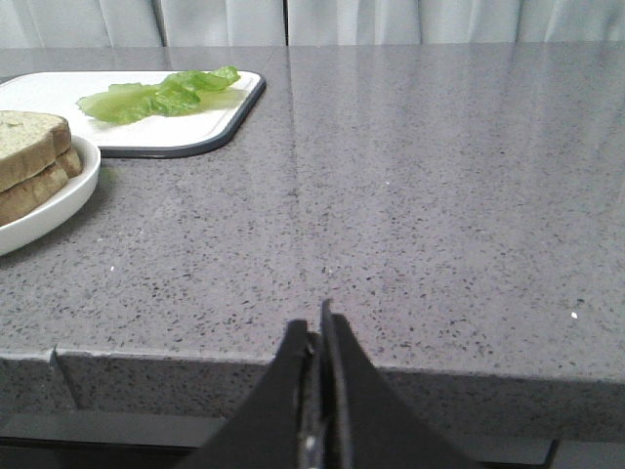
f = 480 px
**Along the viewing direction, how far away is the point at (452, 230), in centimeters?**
Its depth is about 28 centimeters.

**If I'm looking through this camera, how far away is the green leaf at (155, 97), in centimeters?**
It's roughly 45 centimeters from the lens.

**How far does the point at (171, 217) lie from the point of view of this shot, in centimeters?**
The camera is 30 centimeters from the point at (171, 217).

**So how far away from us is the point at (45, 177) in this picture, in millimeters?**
That's 312 millimeters.

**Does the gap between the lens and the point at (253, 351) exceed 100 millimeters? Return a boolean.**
True

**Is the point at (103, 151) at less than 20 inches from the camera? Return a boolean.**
True

